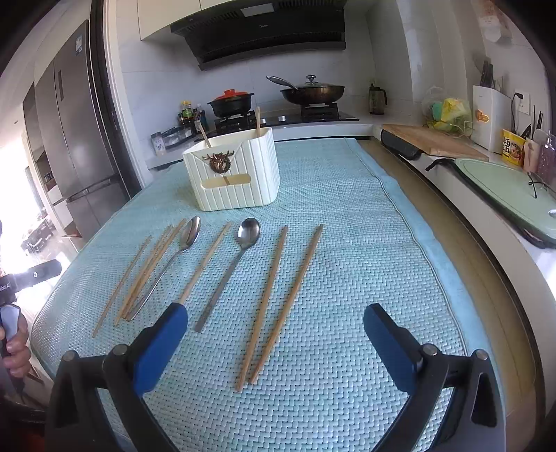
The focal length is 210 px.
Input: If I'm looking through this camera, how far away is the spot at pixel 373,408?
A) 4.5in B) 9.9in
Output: A
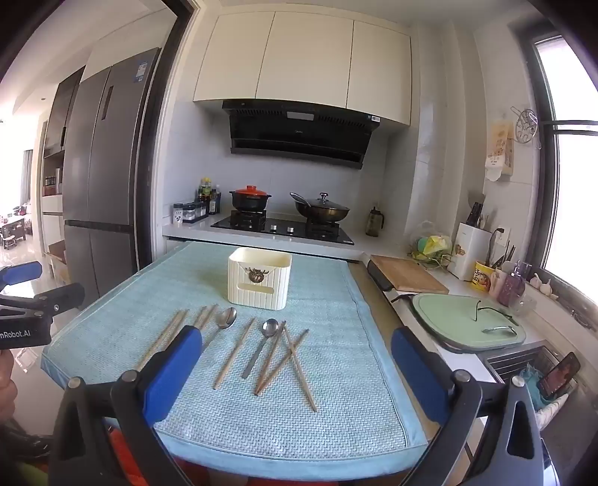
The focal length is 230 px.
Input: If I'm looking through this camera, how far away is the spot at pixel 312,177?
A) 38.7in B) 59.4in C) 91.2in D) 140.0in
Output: B
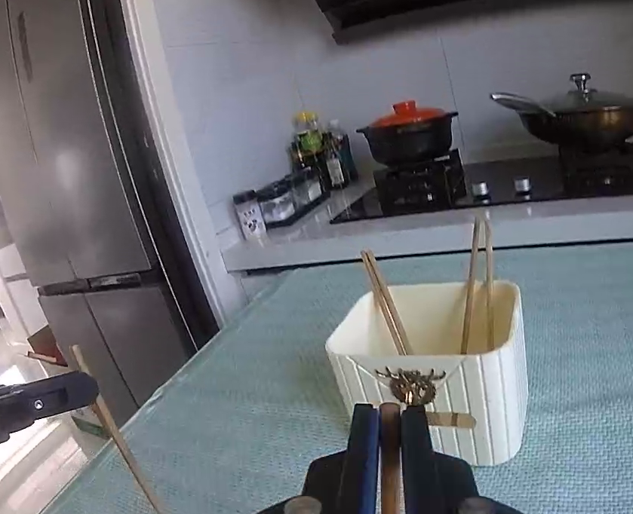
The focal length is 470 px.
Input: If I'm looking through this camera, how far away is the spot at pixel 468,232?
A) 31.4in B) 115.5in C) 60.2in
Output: A
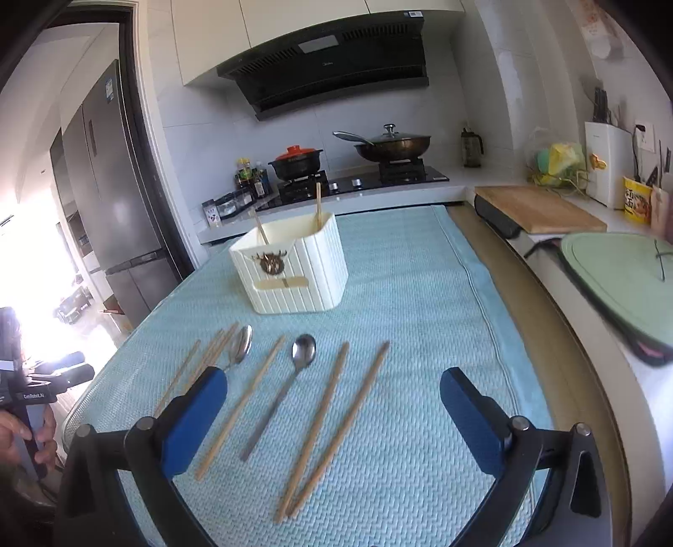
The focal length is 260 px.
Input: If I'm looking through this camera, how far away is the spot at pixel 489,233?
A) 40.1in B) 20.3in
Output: B
